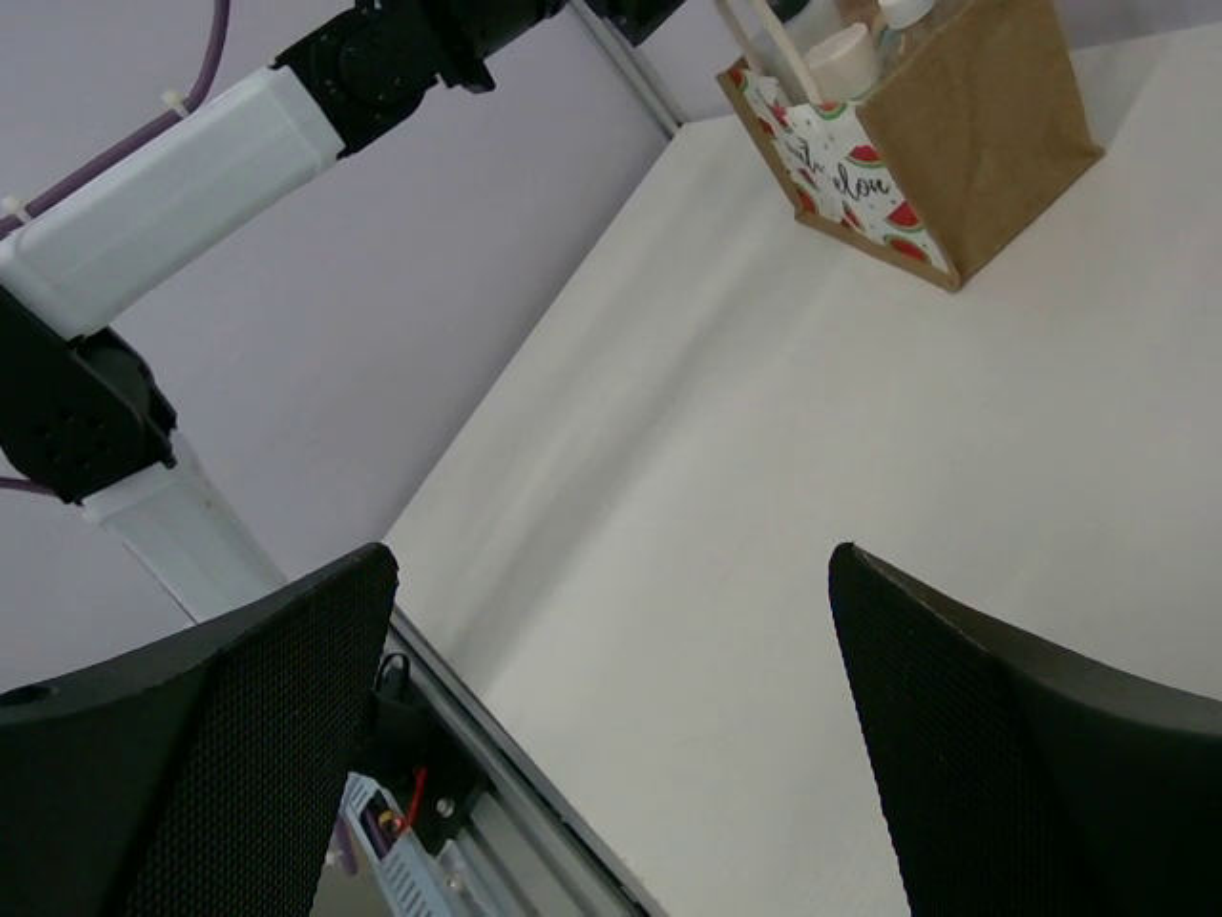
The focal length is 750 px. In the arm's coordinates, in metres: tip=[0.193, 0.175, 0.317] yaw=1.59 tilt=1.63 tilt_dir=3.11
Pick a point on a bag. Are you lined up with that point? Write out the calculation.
Bag: pixel (927, 172)
Going straight down, the gripper lands at: (1047, 881)
Error right in the image ≈ 0.098 m (measured in the arm's xy plane; from this camera angle, the point appears left of the landing spot)
Error up in the image ≈ 0.386 m
Image right, in the arm's axes = (cos(yaw), sin(yaw)) = (cos(1.59), sin(1.59)) = (-0.019, 1.000)
Image up, in the arm's axes = (-sin(yaw), cos(yaw)) = (-1.000, -0.019)
Move = error right × image right + error up × image up = 0.098 × (-0.019, 1.000) + 0.386 × (-1.000, -0.019) = (-0.388, 0.091) m
Target = tip + move = (0.193, 0.175) + (-0.388, 0.091) = (-0.195, 0.266) m
Length of the move = √((-0.388)² + 0.091²) = 0.399 m
Lined up (within 0.02 m)? 0.399 ≥ 0.02, so no
